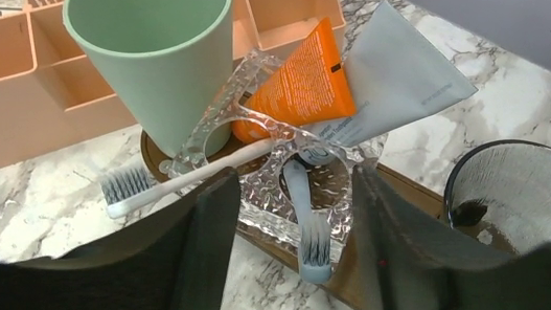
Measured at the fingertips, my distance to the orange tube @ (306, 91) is 65 mm.
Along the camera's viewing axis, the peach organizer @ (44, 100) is 290 mm out.
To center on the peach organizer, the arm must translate left.
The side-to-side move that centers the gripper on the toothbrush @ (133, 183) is 61 mm to the left.
